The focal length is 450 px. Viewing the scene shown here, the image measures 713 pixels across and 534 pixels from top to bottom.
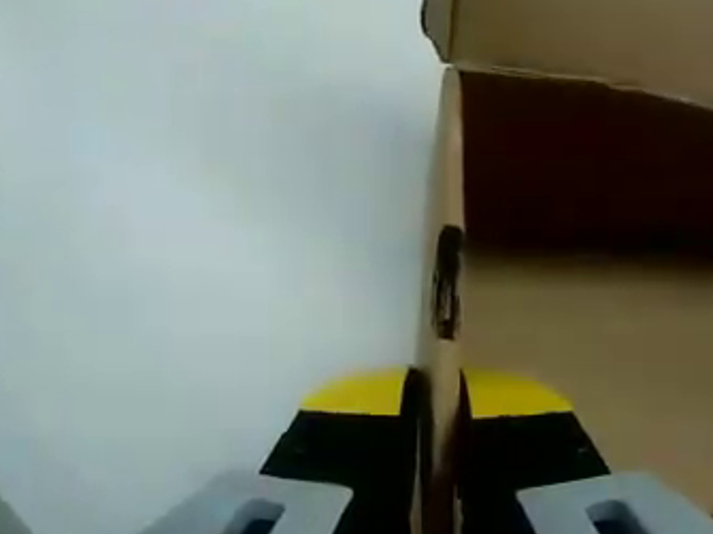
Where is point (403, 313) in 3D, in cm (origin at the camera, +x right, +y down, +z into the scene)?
(1.9, 2.0, 18.8)

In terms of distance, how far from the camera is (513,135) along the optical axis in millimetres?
158

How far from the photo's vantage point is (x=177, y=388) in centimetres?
17.5

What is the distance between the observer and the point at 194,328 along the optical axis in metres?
0.188

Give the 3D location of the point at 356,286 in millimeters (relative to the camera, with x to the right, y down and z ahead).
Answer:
(0, 8, 195)

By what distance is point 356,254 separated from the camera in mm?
203

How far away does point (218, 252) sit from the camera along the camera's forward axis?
0.675 feet

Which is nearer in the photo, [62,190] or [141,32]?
[62,190]

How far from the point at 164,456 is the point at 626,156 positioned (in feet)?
0.736

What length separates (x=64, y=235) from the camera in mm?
213

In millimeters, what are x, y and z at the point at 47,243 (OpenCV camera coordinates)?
(-174, -3, 210)

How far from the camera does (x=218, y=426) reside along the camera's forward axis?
16.8 cm

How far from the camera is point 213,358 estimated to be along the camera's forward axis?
7.14 inches

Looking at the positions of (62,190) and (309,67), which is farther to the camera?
(309,67)

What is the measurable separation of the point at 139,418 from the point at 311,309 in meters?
0.091

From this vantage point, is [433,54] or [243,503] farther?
[433,54]

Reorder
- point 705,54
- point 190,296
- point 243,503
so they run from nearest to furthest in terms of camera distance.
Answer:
point 243,503, point 705,54, point 190,296

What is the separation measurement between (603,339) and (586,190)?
6.5cm

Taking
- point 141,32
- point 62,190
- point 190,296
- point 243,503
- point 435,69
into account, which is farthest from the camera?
point 141,32

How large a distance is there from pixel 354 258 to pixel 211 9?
0.258m

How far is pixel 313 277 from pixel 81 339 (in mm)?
118

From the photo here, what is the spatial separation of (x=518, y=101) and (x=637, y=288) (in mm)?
107

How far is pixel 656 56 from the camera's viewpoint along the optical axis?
13.0 centimetres
